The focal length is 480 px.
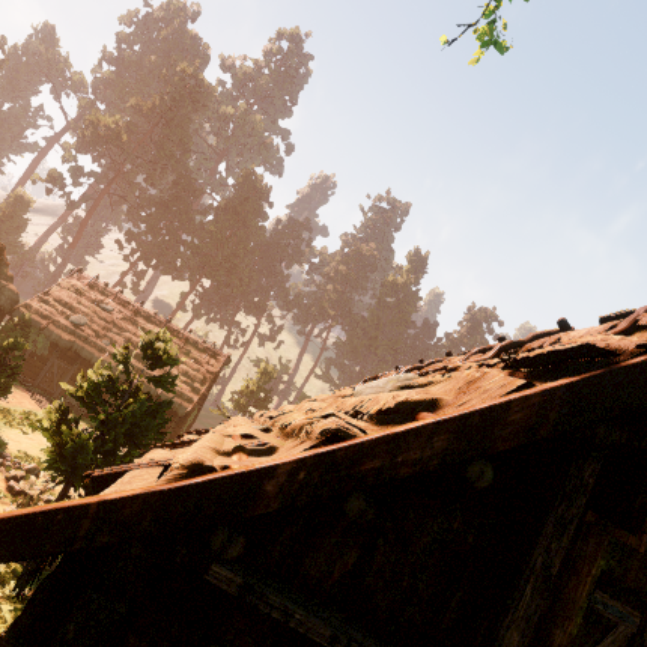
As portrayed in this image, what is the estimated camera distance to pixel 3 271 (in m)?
28.2

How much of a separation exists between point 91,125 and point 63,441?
51087mm

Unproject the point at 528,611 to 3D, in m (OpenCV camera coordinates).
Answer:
(1.56, 2.22, 3.76)

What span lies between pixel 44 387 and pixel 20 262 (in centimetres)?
3923

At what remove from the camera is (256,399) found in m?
43.8

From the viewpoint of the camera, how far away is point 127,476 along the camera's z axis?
15.1 feet

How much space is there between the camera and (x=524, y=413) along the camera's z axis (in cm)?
358

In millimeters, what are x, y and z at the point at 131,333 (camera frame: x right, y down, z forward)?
(-12937, 666, 31423)

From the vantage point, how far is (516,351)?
7.33m

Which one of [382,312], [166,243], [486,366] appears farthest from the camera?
[382,312]

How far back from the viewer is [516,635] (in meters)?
3.71

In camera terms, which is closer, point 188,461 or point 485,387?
point 188,461

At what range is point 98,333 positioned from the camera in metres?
30.1

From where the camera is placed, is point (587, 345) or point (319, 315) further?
point (319, 315)

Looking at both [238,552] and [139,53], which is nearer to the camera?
[238,552]

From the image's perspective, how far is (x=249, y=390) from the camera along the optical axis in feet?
137

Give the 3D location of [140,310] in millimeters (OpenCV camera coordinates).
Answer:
(-13053, -892, 33335)

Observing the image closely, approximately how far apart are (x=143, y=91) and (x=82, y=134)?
74.3 ft

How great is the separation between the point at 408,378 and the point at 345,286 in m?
69.4

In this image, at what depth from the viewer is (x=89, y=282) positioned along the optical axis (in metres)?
32.8

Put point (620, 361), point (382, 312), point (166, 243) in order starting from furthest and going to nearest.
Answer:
point (382, 312), point (166, 243), point (620, 361)

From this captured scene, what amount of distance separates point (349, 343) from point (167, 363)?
57.6 metres

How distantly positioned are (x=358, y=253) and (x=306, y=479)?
70.1 metres
